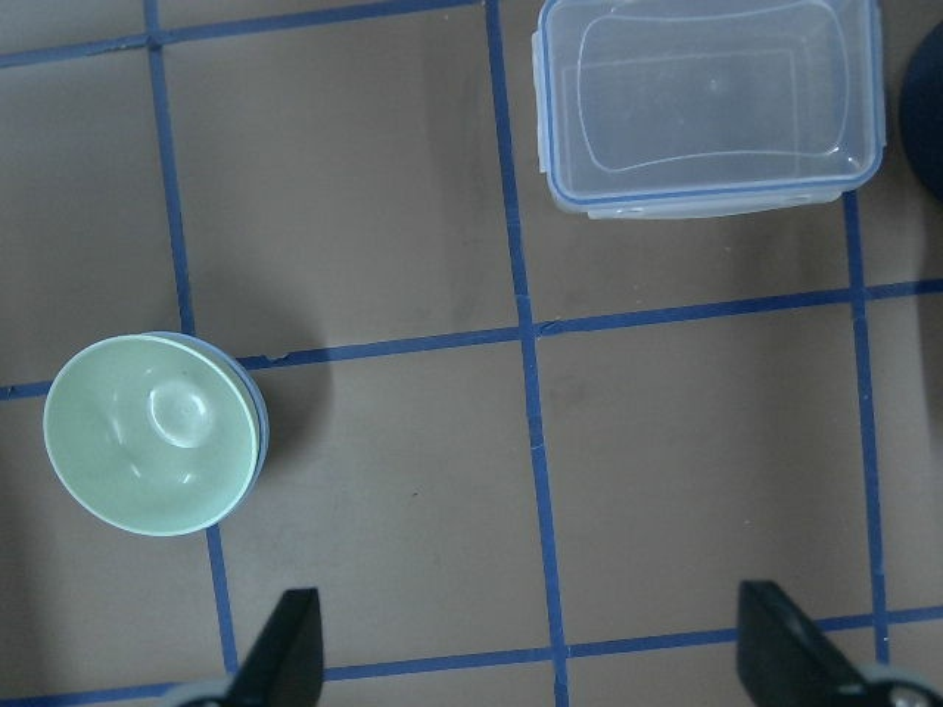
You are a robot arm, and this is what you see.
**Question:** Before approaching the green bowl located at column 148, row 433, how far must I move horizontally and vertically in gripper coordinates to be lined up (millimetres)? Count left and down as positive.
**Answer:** [248, 32]

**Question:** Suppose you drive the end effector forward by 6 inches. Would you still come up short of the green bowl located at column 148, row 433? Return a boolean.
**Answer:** true

